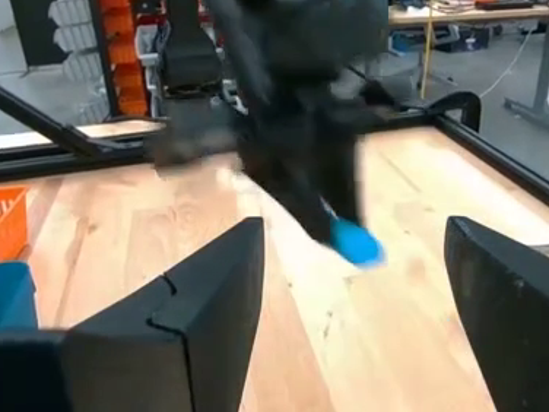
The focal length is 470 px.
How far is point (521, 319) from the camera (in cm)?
7.5
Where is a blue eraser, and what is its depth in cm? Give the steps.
Location: (356, 246)
Edge pixels: (333, 222), (374, 264)
Span in the image = √((374 - 333)² + (264 - 222)²) = 59 px
True span ≈ 3.8 cm
Distance = focal length × true span / span in the image = 470 × 3.8 / 59 = 30.3 cm
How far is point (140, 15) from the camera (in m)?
2.36
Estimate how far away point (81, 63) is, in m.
2.57
